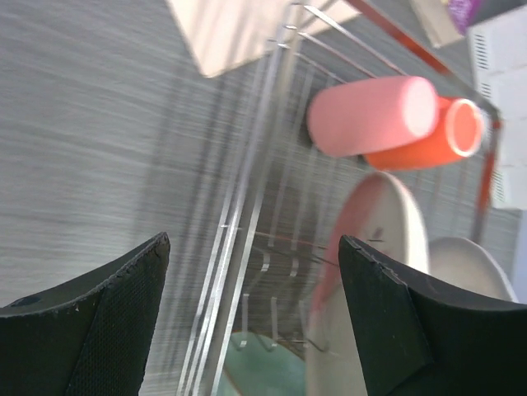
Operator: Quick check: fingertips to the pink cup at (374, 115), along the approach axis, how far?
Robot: The pink cup at (374, 115): 6.3 in.
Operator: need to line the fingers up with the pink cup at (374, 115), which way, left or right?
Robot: I'm going with right.
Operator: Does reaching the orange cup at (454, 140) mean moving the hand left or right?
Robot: From what I can see, right.
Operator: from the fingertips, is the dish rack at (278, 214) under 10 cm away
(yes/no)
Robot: No.
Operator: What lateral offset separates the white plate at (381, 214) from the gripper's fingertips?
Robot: About 3.5 in right.
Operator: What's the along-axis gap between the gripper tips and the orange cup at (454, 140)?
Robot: It's 6.3 in.
